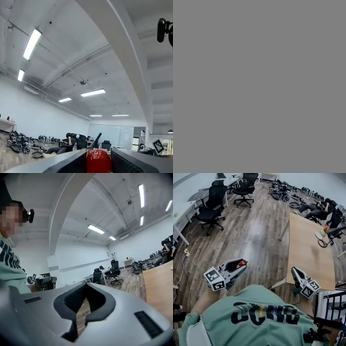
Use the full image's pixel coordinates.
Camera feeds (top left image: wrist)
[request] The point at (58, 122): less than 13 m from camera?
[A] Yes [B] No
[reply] A
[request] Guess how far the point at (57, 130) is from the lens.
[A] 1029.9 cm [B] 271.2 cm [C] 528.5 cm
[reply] C
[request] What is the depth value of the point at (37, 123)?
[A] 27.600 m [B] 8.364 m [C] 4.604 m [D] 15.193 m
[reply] C
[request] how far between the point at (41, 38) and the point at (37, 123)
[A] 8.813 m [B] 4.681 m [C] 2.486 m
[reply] B
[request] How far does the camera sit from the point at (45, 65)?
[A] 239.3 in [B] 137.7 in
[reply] B
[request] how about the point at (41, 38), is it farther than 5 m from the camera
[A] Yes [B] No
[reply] B
